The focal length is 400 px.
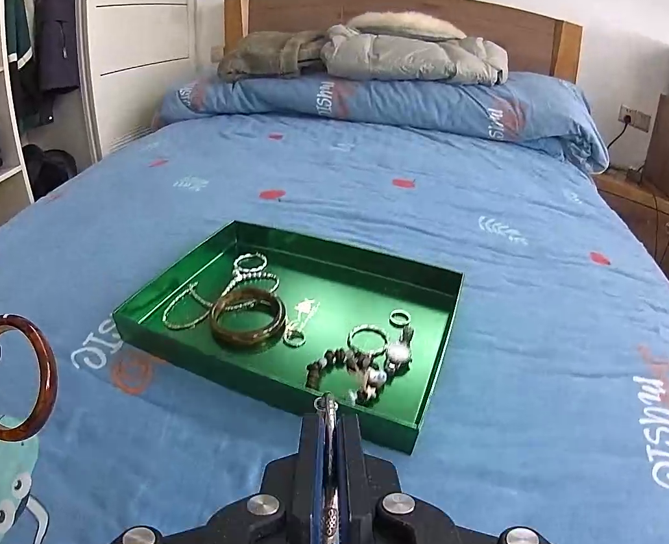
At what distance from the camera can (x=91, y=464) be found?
24.8 centimetres

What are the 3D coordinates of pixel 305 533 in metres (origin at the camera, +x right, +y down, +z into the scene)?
(-0.006, 0.051, 0.066)

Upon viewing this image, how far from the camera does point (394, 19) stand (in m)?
1.20

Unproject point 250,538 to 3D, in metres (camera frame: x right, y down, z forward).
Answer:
(-0.016, 0.050, 0.062)

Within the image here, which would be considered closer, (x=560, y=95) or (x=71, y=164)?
(x=560, y=95)

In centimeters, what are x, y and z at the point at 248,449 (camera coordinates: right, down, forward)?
(-6.4, 13.0, 27.0)

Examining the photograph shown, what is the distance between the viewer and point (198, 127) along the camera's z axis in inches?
46.73

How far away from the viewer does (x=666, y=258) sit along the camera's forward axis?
123.2 cm

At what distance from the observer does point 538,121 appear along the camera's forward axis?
1.09 metres

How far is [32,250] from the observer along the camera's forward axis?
0.54 m

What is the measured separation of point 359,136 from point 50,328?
2.936 ft

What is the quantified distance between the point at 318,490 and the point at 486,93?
1330 mm

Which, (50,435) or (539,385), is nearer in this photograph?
(50,435)

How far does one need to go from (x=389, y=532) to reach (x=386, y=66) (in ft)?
4.23

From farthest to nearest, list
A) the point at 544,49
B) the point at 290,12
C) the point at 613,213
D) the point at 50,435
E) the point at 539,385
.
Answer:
the point at 290,12
the point at 544,49
the point at 613,213
the point at 539,385
the point at 50,435

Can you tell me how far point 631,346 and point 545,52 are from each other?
1477mm

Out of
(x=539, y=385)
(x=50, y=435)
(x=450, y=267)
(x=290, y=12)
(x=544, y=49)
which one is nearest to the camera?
(x=50, y=435)

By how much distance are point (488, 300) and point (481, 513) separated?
266mm

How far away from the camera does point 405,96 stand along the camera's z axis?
117.1 cm

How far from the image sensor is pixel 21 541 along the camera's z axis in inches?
7.12

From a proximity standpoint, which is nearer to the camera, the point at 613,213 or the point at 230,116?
the point at 613,213

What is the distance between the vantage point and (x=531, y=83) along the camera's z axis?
117.8cm

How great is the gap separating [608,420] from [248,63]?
1.39 metres
